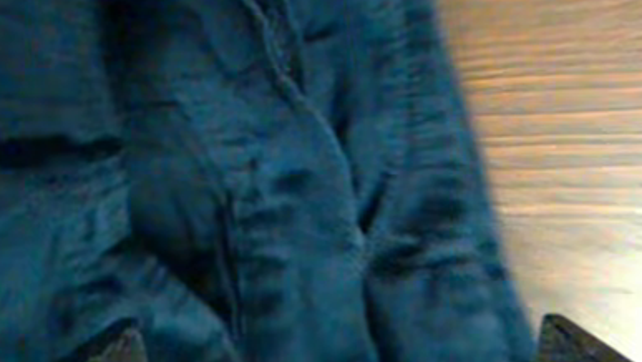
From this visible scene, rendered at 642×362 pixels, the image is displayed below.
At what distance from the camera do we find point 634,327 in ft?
0.56

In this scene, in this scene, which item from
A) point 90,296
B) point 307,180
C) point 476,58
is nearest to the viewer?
point 476,58

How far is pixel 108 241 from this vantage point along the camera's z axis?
199 mm

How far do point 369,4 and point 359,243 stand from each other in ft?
0.25

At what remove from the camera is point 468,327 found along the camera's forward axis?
0.590ft

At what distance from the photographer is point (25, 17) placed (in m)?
0.18

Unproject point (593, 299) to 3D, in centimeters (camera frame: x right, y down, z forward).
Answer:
(8.8, 3.8, 17.1)

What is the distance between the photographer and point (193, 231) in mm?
191

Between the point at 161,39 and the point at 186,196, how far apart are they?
5.3cm

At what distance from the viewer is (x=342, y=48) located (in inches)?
6.32

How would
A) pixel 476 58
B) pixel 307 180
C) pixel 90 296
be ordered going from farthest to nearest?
pixel 90 296 → pixel 307 180 → pixel 476 58

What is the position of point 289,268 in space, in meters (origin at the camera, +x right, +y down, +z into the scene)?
(-0.011, 0.029, 0.186)

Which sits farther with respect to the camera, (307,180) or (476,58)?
(307,180)

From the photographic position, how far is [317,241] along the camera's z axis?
0.594ft

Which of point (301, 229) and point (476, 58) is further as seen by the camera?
point (301, 229)

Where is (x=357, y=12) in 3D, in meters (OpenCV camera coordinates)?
(0.011, -0.050, 0.157)

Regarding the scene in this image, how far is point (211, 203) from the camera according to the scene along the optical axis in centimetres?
18.7

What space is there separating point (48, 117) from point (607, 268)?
0.634ft

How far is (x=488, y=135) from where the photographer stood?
16.0 centimetres

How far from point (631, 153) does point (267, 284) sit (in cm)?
12.4

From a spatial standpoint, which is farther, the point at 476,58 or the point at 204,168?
the point at 204,168

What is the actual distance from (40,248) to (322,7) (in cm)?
13.6

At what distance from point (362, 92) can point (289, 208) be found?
4.6cm
